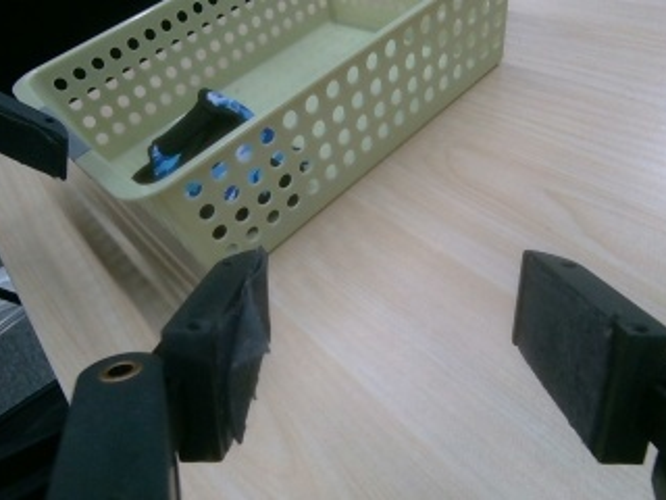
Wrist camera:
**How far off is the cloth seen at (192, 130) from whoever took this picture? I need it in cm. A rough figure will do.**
32 cm

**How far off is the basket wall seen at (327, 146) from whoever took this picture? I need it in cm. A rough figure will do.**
26 cm

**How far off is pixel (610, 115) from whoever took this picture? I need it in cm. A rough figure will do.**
28 cm

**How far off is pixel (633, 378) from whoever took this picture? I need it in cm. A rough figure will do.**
7 cm

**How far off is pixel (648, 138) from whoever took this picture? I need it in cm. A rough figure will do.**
26 cm

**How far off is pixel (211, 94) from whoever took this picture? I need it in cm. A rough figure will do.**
32 cm

